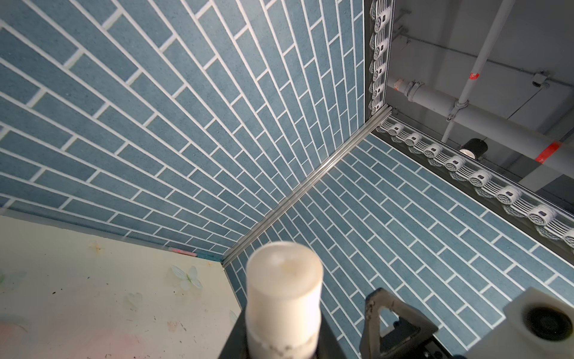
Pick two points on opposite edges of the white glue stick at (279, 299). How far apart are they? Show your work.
Actual size ~ 2.2 cm
Edge pixels: (247, 299), (319, 301)
Size in the image = sqrt((319 - 247)**2 + (301 - 299)**2) = 72 px
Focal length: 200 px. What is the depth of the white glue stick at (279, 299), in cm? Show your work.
Distance from the camera = focal length * actual size / size in the image = 200 * 2.2 / 72 = 6.1 cm
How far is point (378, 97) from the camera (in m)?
0.79
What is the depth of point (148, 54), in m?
0.35
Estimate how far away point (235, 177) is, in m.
0.64
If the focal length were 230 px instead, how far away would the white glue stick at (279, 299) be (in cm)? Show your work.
Distance from the camera = focal length * actual size / size in the image = 230 * 2.2 / 72 = 7.0 cm
